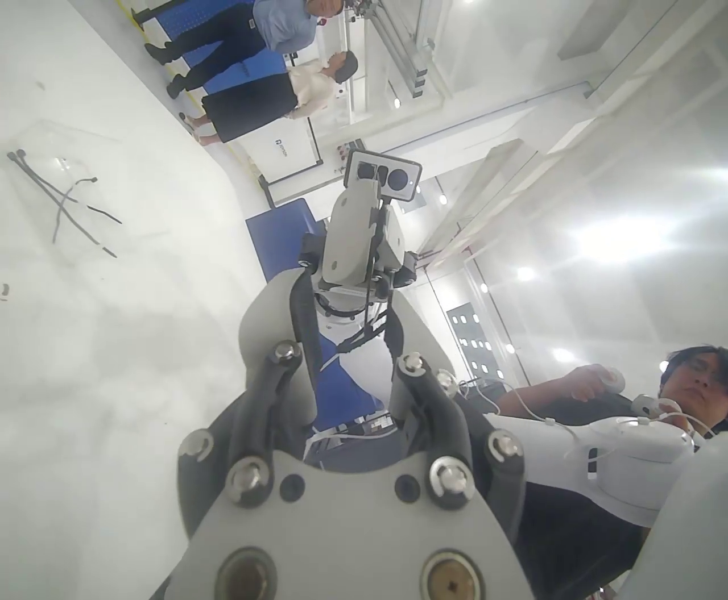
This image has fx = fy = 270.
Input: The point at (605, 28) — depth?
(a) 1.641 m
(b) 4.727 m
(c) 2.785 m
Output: (c)
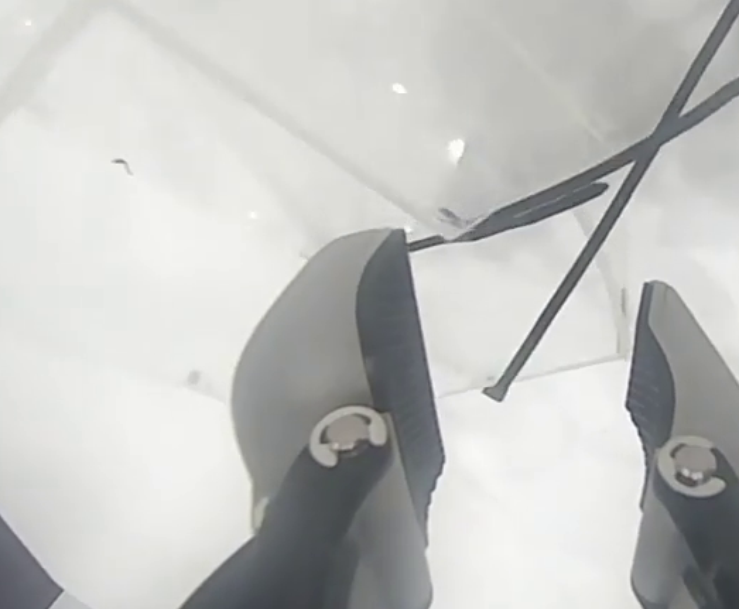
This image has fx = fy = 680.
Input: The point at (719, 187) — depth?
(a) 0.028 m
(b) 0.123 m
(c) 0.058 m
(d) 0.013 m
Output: (b)
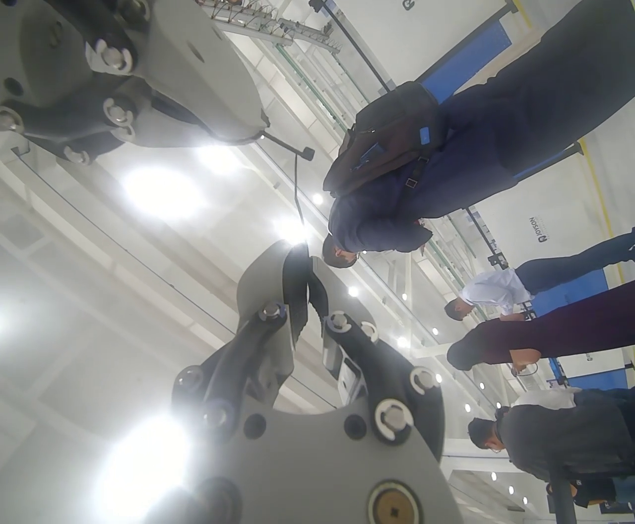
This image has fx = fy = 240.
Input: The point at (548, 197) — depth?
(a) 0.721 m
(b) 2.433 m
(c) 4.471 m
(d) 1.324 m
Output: (b)
